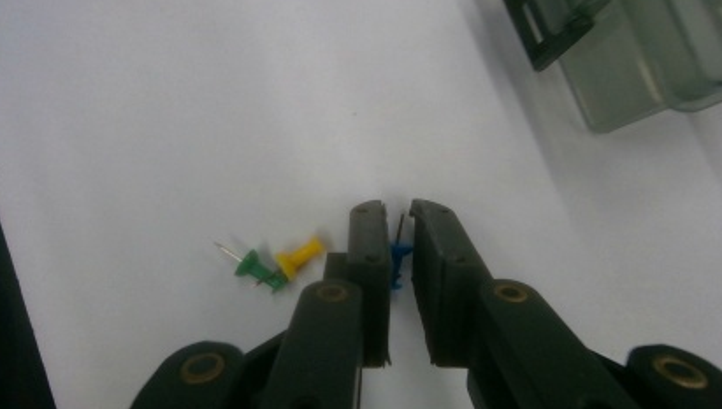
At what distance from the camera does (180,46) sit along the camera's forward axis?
121 mm

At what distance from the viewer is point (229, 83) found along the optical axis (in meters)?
0.120

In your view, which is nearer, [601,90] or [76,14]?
[601,90]

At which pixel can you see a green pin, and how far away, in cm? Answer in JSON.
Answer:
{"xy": [252, 264], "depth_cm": 11.5}

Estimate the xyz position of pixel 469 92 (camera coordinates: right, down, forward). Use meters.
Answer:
(0.034, -0.035, 0.119)

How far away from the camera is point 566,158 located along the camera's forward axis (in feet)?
0.383

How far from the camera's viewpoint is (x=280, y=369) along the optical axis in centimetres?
5.1

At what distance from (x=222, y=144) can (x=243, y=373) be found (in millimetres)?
81

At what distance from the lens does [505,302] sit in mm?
63

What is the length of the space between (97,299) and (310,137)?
0.267ft

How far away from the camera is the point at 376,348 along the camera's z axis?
0.075 meters

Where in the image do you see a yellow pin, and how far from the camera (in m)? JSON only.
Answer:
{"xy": [299, 255], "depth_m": 0.116}

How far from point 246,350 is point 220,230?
0.037 metres

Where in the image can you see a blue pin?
(397, 255)

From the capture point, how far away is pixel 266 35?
121 millimetres

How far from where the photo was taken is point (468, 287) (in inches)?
2.79

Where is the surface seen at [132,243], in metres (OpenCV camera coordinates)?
(-0.070, 0.012, 0.117)

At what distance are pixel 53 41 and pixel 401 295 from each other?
0.448 feet
